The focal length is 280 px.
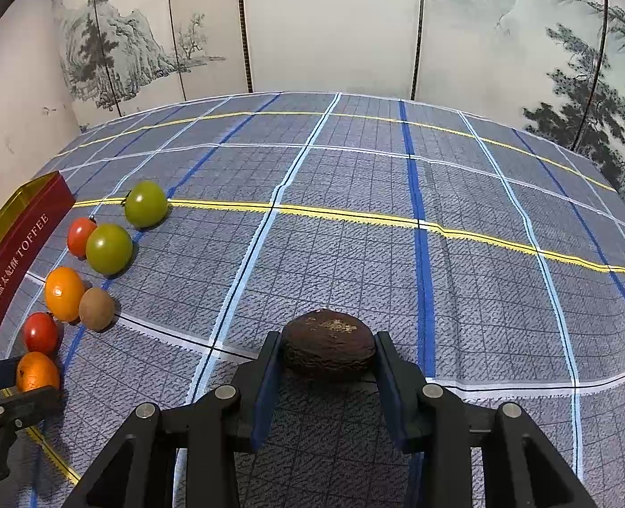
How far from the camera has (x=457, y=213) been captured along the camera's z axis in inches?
7.41

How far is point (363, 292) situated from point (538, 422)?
122mm

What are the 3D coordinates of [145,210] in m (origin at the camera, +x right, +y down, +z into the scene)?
(-0.126, -0.034, 0.178)

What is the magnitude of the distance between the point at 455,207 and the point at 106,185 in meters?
0.38

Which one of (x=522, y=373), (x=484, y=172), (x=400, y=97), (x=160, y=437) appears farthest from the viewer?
(x=400, y=97)

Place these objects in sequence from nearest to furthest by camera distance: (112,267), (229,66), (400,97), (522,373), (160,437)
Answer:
(160,437) → (522,373) → (112,267) → (400,97) → (229,66)

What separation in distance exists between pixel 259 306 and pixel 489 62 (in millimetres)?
785

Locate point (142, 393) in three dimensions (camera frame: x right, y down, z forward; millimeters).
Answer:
(-90, 70, 108)

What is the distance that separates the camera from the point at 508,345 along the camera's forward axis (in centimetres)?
11.5

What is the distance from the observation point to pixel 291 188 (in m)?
0.21

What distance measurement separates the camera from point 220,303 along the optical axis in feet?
0.48

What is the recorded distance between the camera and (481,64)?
1.588 ft

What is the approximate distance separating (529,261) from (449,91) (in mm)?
665

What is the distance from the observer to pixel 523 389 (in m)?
0.10

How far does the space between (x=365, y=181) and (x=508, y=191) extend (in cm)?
14.6

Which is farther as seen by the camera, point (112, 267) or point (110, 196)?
point (110, 196)

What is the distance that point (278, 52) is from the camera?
645 mm

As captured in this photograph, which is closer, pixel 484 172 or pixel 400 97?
pixel 484 172

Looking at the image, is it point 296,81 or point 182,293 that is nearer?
point 182,293

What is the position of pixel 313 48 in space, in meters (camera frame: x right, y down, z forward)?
(-0.005, -0.585, 0.619)

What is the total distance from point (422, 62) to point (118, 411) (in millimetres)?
860

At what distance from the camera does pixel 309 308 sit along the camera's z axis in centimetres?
14.1

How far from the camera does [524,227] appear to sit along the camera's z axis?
17.7 centimetres
